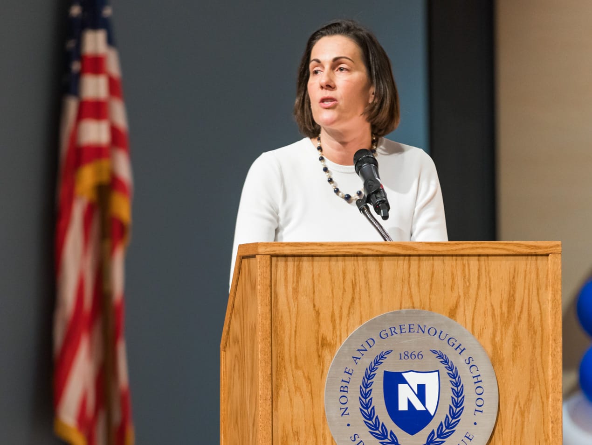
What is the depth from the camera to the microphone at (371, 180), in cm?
677.2
